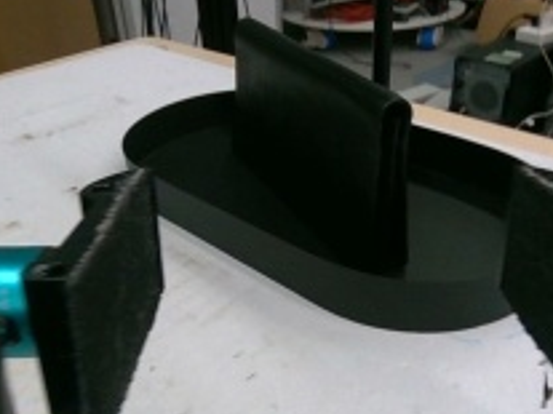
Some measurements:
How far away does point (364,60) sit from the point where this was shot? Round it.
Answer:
Point (364,60) sits about 109in away.
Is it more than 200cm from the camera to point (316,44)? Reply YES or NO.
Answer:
YES
